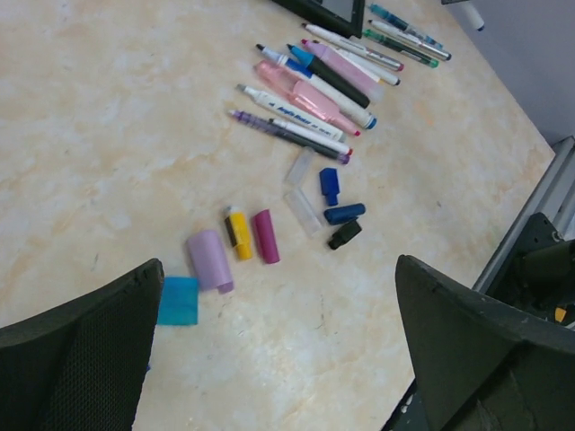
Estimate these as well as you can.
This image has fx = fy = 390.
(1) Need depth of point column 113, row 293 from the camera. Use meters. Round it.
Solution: Close to 0.10 meters.
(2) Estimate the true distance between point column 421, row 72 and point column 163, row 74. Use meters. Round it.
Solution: About 0.33 meters, straight-line.
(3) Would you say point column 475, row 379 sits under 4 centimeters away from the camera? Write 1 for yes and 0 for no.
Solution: 0
